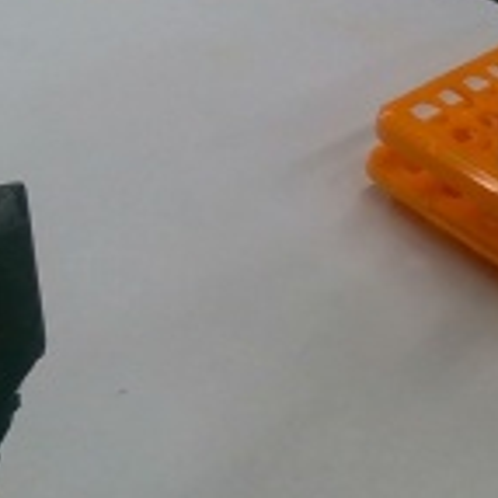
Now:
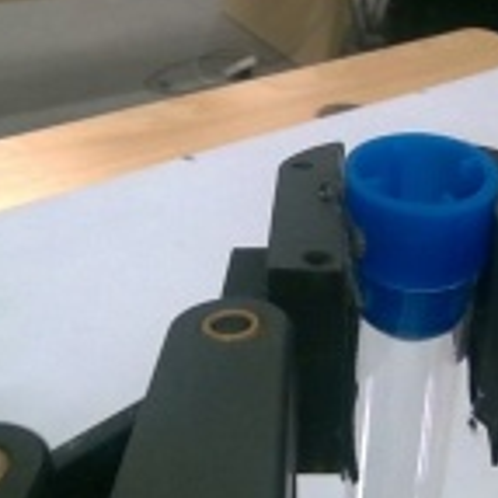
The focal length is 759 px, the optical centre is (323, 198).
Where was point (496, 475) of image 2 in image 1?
[113, 314]
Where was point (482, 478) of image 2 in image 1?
[96, 318]
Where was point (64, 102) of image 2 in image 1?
out of view
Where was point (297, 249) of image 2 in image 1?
on the gripper
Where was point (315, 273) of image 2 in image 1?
on the gripper
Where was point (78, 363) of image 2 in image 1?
out of view
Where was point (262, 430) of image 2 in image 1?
on the gripper
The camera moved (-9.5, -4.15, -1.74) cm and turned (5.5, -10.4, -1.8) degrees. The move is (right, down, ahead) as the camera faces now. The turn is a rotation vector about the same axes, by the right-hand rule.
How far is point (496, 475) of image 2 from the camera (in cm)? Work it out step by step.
In image 1: (113, 314)
Lens distortion: small
Corrected for the turn = (113, 314) rotated by (-5.5, 10.4, 1.8) degrees = (249, 380)
Parallax in x = 249 − 496 = -247 px
Pixels from centre = 249 − 323 = -74 px
Depth = (focal length × move right − pixels from centre × move ahead) / parallax = (759 × (-9.5) − (-74) × (-1.74)) / (-247) = (-7210.5 − 128.76) / (-247) = -7339.26 / (-247) = 29.7 cm
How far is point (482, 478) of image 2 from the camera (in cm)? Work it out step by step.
In image 1: (96, 318)
Lens distortion: small
Corrected for the turn = (96, 318) rotated by (-5.5, 10.4, 1.8) degrees = (232, 383)
Parallax in x = 232 − 482 = -250 px
Pixels from centre = 232 − 323 = -91 px
Depth = (focal length × move right − pixels from centre × move ahead) / parallax = (759 × (-9.5) − (-91) × (-1.74)) / (-250) = (-7210.5 − 158.34) / (-250) = -7368.84 / (-250) = 29.5 cm
